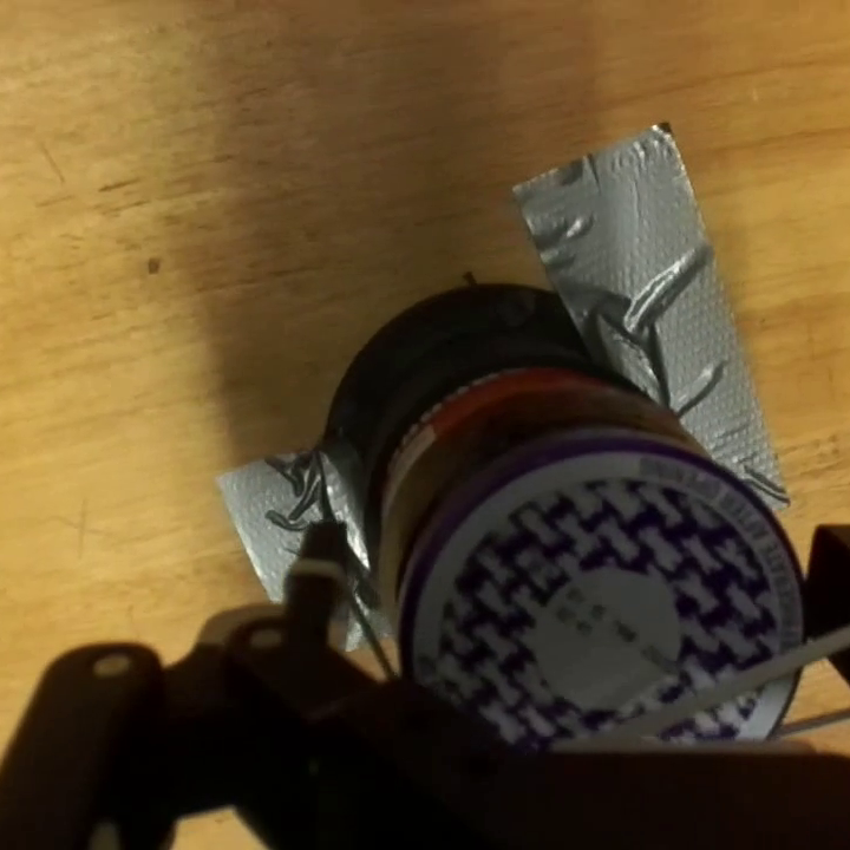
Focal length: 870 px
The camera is 263 millimetres above the tabletop.
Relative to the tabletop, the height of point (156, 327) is 0 millimetres.
